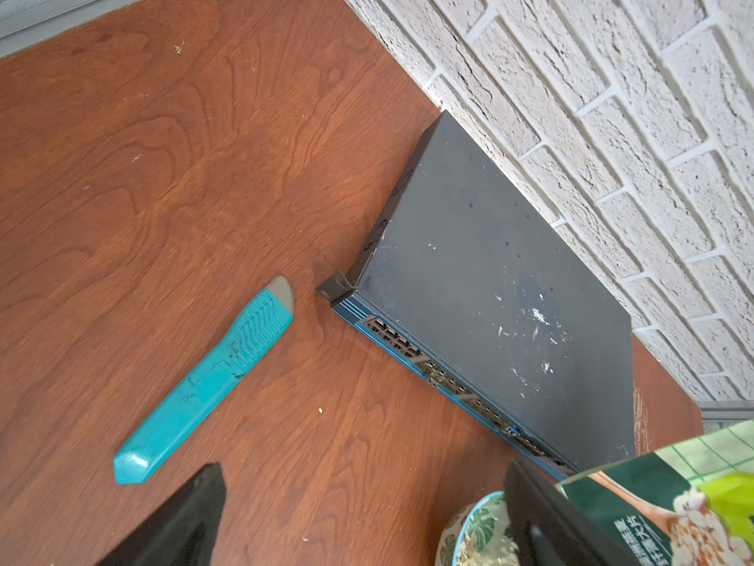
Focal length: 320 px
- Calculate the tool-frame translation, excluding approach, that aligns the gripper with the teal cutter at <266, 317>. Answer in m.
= left: 0.079 / down: 0.040
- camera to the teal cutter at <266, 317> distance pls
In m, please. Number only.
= 0.248
